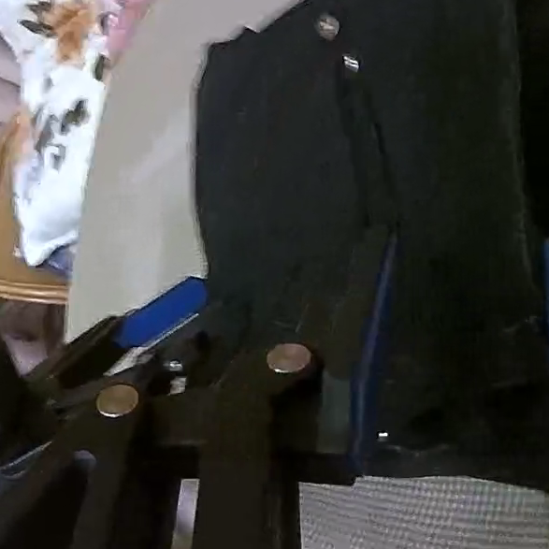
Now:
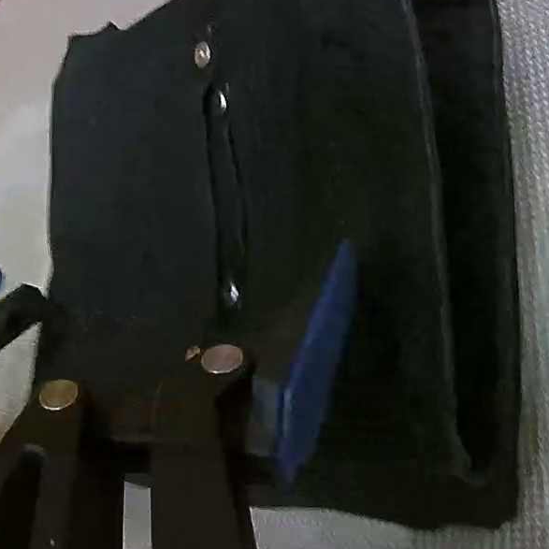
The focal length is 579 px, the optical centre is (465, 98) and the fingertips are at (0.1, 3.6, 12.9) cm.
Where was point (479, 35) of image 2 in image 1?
out of view
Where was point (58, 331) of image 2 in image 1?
[212, 335]
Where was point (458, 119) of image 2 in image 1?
out of view
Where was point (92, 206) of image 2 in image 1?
[240, 204]
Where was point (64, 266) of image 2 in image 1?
[215, 267]
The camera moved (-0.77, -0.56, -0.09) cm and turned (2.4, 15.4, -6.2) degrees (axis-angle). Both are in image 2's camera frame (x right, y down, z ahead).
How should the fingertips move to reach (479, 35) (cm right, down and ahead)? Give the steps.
In image 1: out of view, so can't triangulate
Depth ≈ 17.9 cm
Right of the camera = (x - centre x) × depth / focal length = (479 - 465) × 17.9 / 579 = 0.4 cm
Down from the camera = (y - centre y) × depth / focal length = (35 - 98) × 17.9 / 579 = -1.9 cm
From the fingertips = (right, down, depth) - fingertips = (0.4, -1.9, 17.9) - (0.1, 3.6, 12.9) = (0.3, -5.5, 5.0) cm
Would the fingertips close on that exact spot? no
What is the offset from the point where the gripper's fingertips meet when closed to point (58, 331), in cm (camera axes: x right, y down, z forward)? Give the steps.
In image 1: (212, 335)
Lens distortion: too large to triangulate
Depth ≈ 21.1 cm
Right of the camera ≈ -19.6 cm
Down from the camera ≈ 11.2 cm
From the fingertips = (right, down, depth) - fingertips = (-19.6, 11.2, 21.1) - (0.1, 3.6, 12.9) = (-19.7, 7.6, 8.2) cm
Would the fingertips close on that exact spot? no
